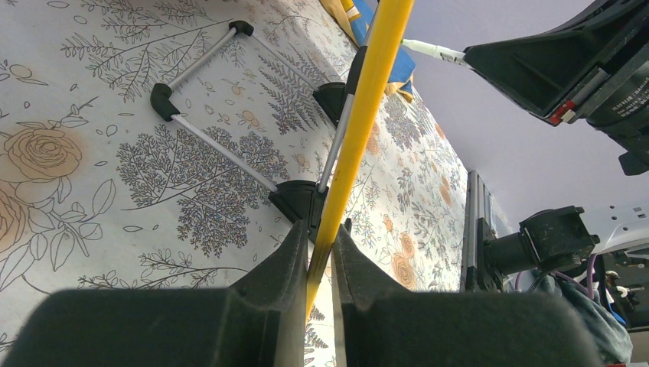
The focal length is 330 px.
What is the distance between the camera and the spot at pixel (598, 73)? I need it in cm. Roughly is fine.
Roughly 25cm from the viewpoint.
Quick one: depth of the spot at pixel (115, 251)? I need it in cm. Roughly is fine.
Maybe 16cm.
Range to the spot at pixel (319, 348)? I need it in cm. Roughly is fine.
The depth is 22cm.
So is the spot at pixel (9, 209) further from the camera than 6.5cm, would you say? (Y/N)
Y
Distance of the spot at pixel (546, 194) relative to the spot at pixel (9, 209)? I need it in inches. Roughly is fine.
Approximately 36in.
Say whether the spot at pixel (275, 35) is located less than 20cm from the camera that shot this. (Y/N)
N
